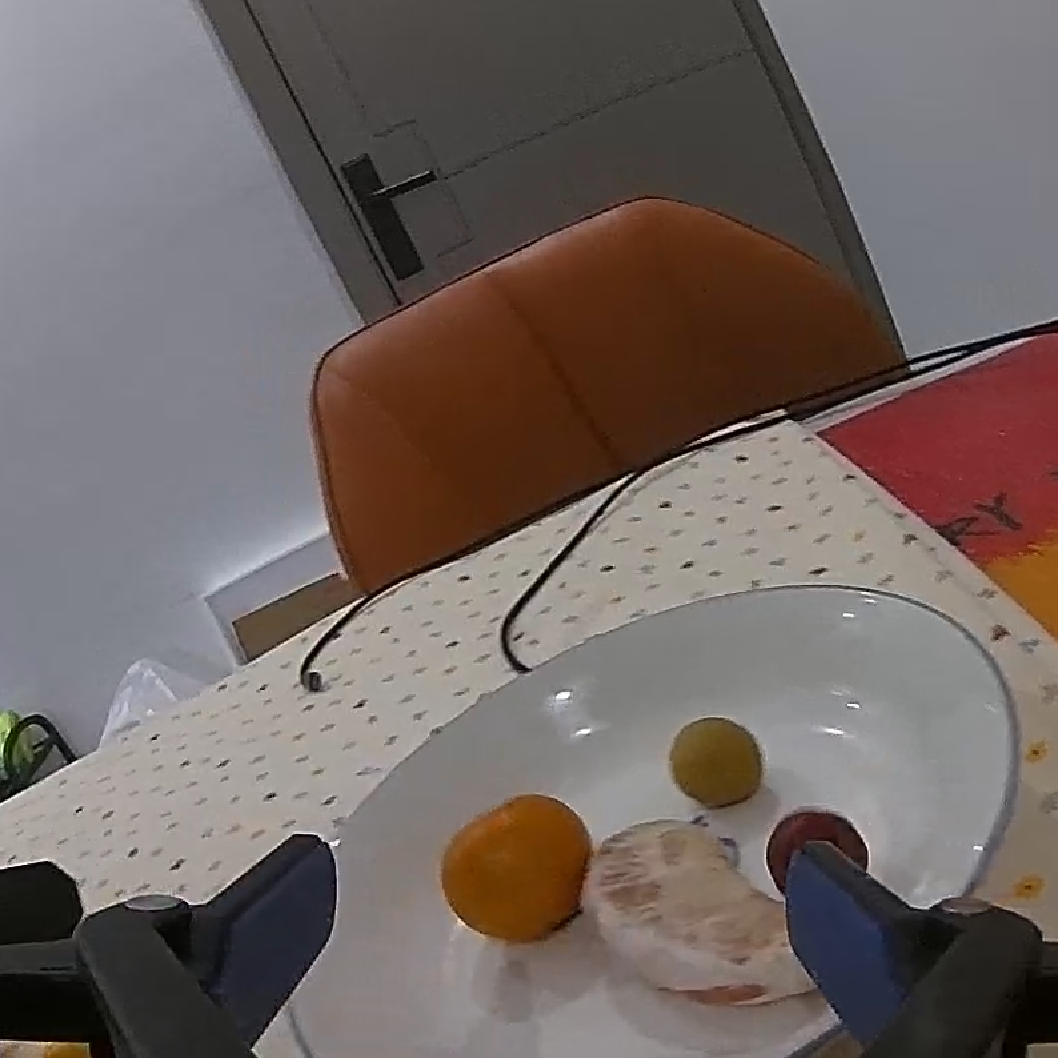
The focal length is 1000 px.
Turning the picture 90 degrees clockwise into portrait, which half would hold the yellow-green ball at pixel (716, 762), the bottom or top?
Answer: Bottom
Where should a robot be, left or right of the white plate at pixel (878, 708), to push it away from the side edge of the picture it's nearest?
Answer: Right
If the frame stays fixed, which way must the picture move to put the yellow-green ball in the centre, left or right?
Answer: Left
